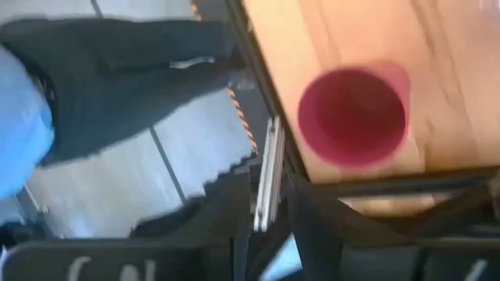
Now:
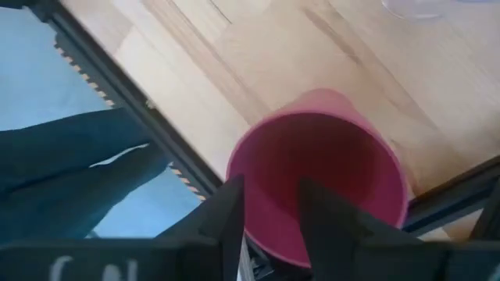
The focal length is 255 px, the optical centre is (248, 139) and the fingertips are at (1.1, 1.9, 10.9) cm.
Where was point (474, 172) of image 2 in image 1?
[480, 167]
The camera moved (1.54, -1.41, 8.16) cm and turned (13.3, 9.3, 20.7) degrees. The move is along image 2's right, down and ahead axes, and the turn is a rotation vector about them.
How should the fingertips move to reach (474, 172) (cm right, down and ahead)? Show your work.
Match in image 1: (480, 167)
Lens distortion: small
Corrected for the turn = (480, 167) rotated by (-13.3, -9.3, -20.7) degrees = (422, 151)
Parallax in x = 422 − 474 = -52 px
Pixels from centre = 422 − 248 = 174 px
Depth = (focal length × move right − pixels from centre × move ahead) ÷ parallax = (255 × 1.54 − 174 × 8.16) ÷ (-52) = (392.7 − 1419.84) ÷ (-52) = -1027.14 ÷ (-52) = 19.8 cm
Right of the camera ≈ 17.8 cm
Down from the camera ≈ 2.6 cm
From the fingertips = (right, down, depth) − fingertips = (17.8, 2.6, 19.8) − (1.1, 1.9, 10.9) = (16.7, 0.7, 8.9) cm
If I closed now, would that point be between the fingertips? no
